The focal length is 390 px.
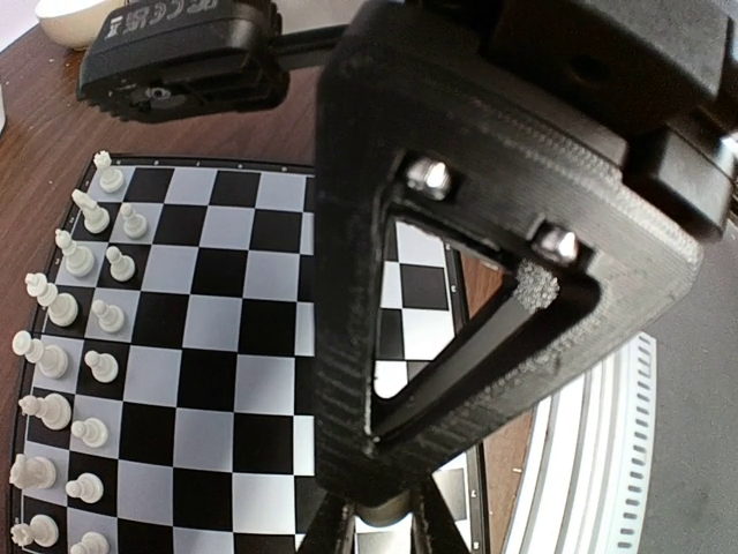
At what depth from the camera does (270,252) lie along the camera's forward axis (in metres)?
0.228

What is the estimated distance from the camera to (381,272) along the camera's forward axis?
56 millimetres

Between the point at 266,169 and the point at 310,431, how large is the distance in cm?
17.5

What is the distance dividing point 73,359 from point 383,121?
0.729 feet

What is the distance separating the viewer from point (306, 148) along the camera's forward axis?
0.292 metres

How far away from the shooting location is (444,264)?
0.256 meters

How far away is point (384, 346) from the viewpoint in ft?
0.724

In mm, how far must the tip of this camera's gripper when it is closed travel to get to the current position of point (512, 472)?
166

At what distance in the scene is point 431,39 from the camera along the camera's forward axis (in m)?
0.042

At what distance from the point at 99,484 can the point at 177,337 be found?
92 mm

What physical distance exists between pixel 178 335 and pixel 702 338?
0.481 m

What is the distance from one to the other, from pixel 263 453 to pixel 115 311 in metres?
0.113

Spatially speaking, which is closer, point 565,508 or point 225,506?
point 225,506

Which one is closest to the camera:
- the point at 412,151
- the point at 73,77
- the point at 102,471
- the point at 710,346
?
the point at 412,151

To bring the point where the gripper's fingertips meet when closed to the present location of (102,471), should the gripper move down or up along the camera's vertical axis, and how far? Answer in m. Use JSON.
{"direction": "down", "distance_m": 0.042}

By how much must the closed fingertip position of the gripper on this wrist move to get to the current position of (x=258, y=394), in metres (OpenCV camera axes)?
(-0.064, 0.003, 0.099)

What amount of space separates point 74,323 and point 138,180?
10.8 centimetres

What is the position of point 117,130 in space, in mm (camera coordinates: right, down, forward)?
(-223, -133, 259)

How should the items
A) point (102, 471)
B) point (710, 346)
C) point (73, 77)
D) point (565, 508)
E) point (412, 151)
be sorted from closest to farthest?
1. point (412, 151)
2. point (102, 471)
3. point (565, 508)
4. point (73, 77)
5. point (710, 346)

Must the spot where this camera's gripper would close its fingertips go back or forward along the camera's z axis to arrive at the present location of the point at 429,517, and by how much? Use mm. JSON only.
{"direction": "back", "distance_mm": 23}

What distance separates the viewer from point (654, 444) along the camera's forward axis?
9.85 inches

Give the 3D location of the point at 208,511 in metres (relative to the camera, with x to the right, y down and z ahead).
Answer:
(-0.086, 0.112, 0.159)

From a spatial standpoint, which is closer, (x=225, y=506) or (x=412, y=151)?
(x=412, y=151)

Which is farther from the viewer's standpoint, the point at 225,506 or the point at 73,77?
the point at 73,77

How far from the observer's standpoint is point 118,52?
0.063 meters

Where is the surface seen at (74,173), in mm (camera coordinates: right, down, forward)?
(-242, -90, 233)

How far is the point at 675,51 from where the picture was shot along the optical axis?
32 mm
